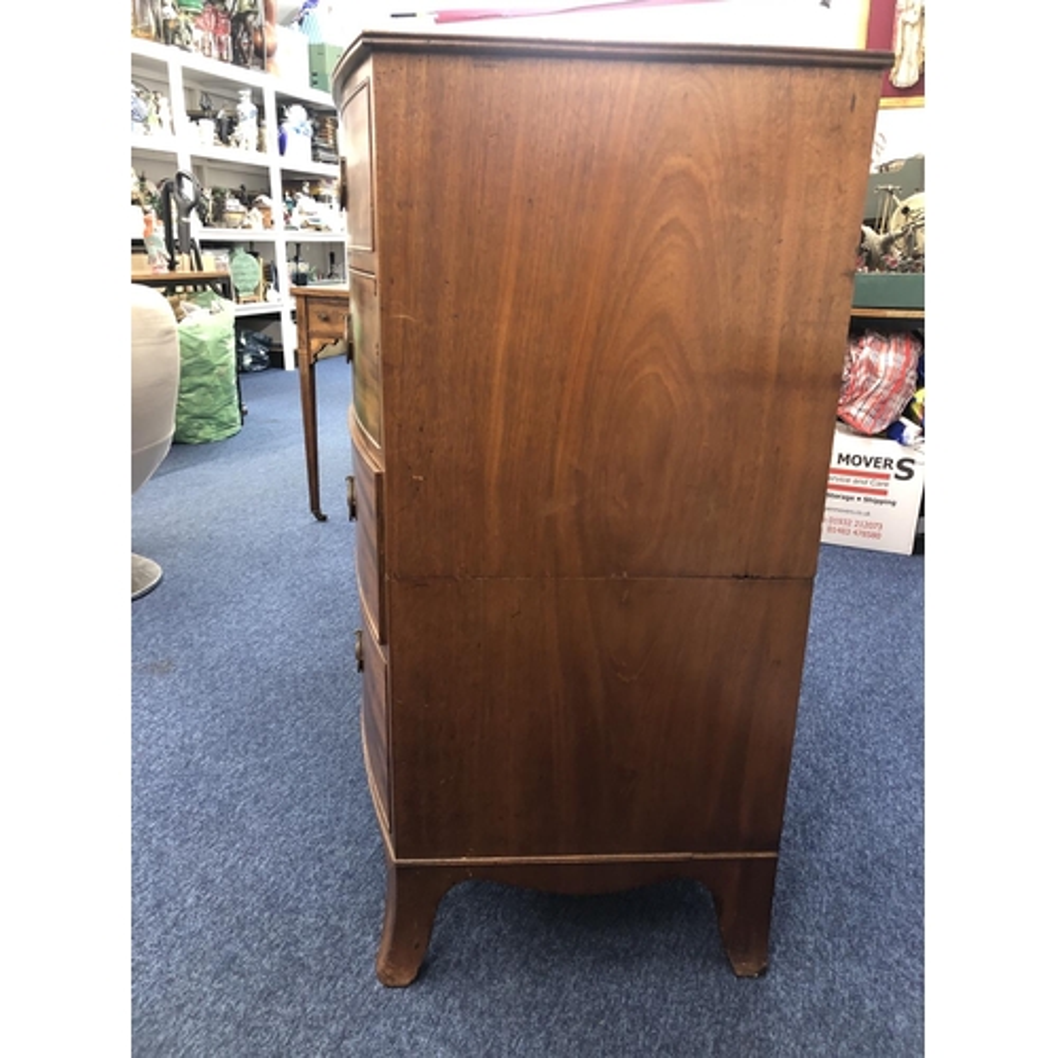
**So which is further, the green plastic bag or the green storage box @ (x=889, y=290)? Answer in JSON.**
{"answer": "green plastic bag"}

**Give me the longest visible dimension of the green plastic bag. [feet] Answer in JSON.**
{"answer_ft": 1.9}

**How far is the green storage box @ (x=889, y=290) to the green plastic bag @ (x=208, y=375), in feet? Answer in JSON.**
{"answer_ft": 8.1}

